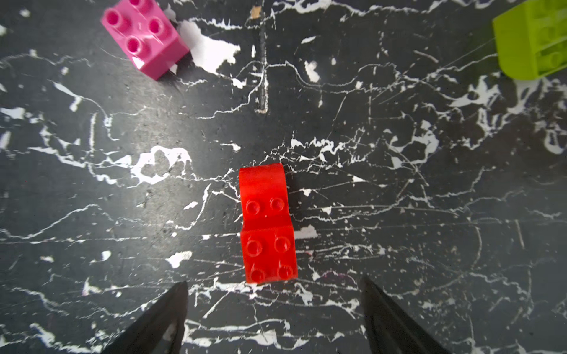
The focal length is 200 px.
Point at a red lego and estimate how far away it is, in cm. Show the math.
Location: (266, 235)
Endpoints: (243, 226), (290, 220)
Span in pixels = √((290 - 243)² + (226 - 220)²) = 47 px
Real span ≈ 3.0 cm
Distance from the camera = focal length × real span / span in pixels = 200 × 3.0 / 47 = 12.8 cm
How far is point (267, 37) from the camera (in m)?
0.137
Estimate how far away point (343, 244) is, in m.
0.164
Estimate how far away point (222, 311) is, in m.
0.164
